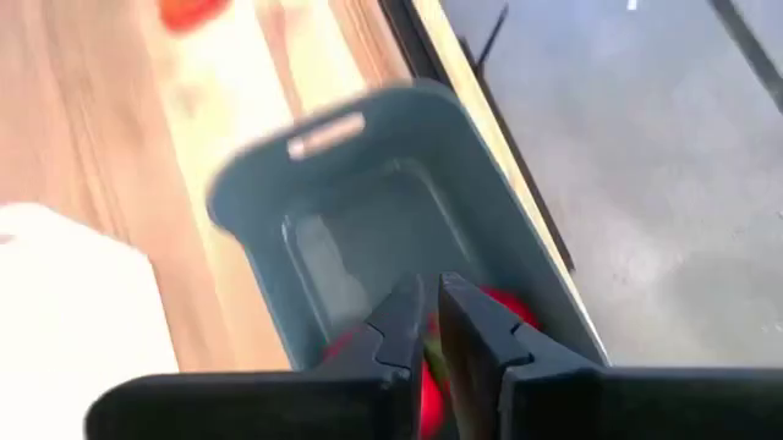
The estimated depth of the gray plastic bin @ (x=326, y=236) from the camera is 27 centimetres.
